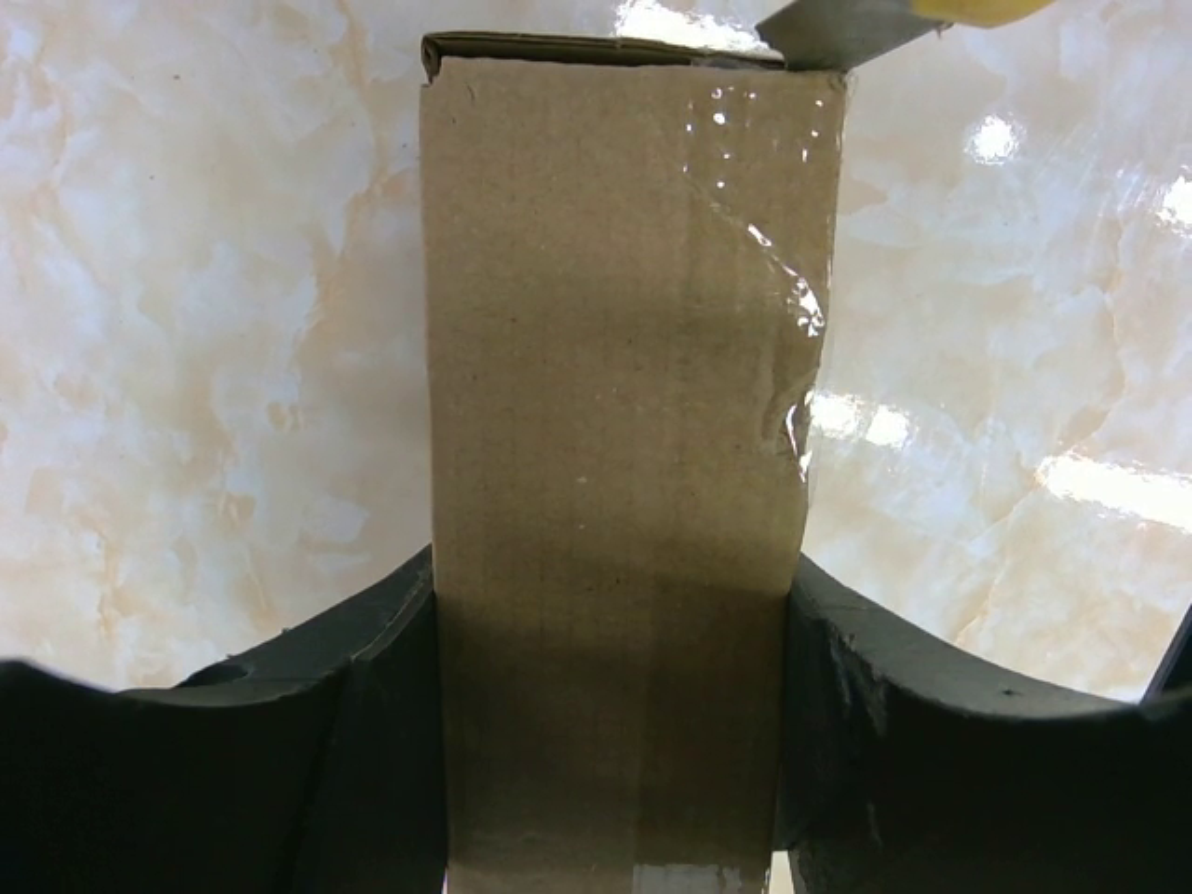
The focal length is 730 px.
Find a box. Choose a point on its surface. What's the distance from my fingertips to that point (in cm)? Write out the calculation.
Where the fingertips would meet: at (610, 542), depth ≈ 14.9 cm
Box: at (630, 194), depth ≈ 8.9 cm
Ahead = object depth - fingertip depth = 8.9 - 14.9 = -6.0 cm
Right of the fingertips ≈ 0.2 cm
Down from the fingertips ≈ -5.0 cm
Distance = sqrt(ahead^2 + right^2 + down^2) = sqrt((-6.0)^2 + 0.2^2 + (-5.0)^2) = 7.8 cm
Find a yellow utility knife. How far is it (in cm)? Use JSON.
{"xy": [812, 32], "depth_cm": 8.3}
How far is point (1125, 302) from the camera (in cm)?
18.9
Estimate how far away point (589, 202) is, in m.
0.090
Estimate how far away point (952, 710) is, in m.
0.054
